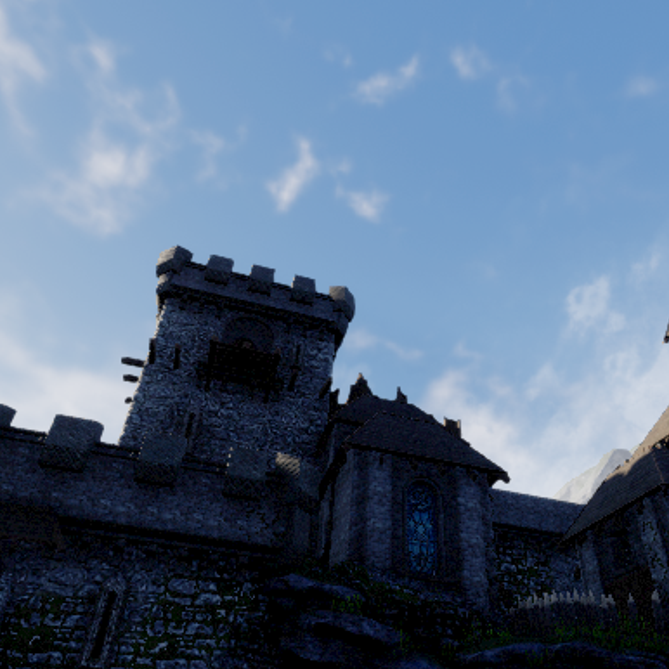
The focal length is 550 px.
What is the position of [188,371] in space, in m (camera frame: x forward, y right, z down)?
(29.28, -7.64, 2.13)

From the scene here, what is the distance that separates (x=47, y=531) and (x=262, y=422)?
12938mm

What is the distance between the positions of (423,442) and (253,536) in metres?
8.57

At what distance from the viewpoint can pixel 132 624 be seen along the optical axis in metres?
16.3

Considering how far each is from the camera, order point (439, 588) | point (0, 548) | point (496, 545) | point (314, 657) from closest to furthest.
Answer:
point (314, 657)
point (0, 548)
point (439, 588)
point (496, 545)

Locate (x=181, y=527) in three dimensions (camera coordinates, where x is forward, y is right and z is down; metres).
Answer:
(18.19, -5.15, 6.57)

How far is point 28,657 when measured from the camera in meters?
15.2

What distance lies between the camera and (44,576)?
16.6 metres

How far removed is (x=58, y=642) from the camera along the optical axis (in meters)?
15.6

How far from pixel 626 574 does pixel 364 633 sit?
12.5m

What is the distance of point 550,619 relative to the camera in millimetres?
17890

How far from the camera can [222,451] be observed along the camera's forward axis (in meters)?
26.8

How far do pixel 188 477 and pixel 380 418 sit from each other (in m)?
9.23

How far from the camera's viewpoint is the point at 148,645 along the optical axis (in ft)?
52.7

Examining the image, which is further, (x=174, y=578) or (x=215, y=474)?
(x=215, y=474)

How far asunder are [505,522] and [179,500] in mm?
24485

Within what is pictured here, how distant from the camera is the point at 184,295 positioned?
105 feet

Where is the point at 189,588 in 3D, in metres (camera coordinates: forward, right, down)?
(17.38, -4.71, 8.33)

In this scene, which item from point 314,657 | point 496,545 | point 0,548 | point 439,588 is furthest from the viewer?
point 496,545

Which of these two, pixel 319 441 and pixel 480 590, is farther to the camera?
pixel 319 441

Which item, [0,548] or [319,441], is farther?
[319,441]

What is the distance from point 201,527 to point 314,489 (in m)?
4.36

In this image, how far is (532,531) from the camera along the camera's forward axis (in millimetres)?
35446
